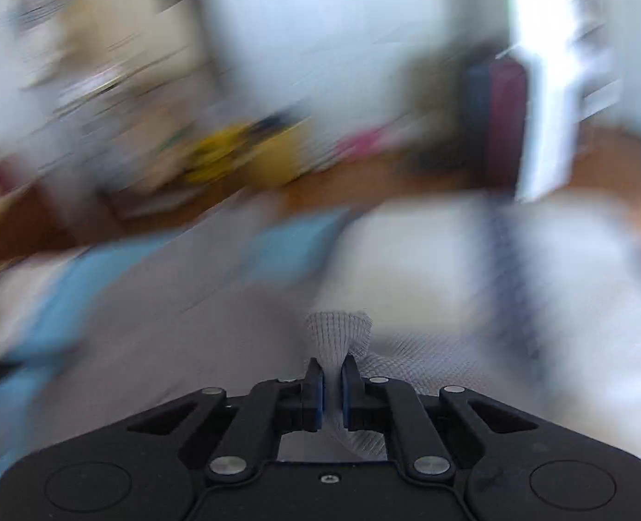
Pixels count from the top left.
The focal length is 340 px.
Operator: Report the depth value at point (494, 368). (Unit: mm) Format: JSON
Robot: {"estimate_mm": 191}
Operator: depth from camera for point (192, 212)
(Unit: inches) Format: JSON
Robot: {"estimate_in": 52.9}
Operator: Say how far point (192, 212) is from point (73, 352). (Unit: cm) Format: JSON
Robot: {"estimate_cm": 110.0}
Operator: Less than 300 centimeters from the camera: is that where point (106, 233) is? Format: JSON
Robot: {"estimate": true}
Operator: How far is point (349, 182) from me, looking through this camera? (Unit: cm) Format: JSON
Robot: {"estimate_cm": 124.4}
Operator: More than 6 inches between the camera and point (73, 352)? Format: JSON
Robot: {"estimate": true}
